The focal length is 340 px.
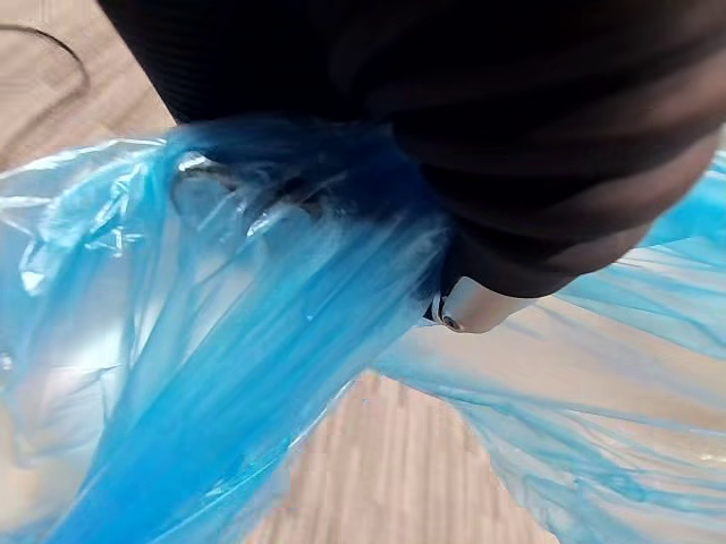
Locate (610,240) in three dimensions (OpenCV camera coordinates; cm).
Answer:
(5.3, -0.9, 7.6)

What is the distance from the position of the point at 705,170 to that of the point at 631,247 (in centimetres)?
2.6

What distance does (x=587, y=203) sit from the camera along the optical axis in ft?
0.191

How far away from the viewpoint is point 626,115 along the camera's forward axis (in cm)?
4.6

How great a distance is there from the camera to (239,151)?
117mm

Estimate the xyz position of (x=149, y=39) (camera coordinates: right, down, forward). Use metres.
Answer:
(-0.059, -0.065, 0.091)

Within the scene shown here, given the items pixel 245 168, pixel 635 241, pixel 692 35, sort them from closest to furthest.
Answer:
1. pixel 692 35
2. pixel 635 241
3. pixel 245 168

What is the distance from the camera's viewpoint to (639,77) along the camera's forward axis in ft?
0.140

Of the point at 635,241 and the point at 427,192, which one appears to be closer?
the point at 635,241

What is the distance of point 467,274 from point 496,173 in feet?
0.149

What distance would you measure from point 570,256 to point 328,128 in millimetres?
78

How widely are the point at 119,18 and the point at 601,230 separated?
13.5cm

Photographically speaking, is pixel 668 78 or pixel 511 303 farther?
pixel 511 303

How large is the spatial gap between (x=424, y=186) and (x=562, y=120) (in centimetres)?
7.7

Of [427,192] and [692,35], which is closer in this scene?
[692,35]

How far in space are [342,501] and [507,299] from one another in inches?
35.36

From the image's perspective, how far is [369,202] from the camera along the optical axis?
12.7 cm

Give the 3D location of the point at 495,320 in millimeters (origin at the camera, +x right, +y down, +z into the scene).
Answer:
(45, 14, 124)

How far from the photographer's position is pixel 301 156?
0.117m

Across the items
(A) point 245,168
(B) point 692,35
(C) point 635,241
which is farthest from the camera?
(A) point 245,168

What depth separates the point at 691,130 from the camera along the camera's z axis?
0.049 m

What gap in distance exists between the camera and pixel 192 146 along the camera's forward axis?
0.375 ft

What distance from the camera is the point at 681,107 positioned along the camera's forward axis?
0.149 ft
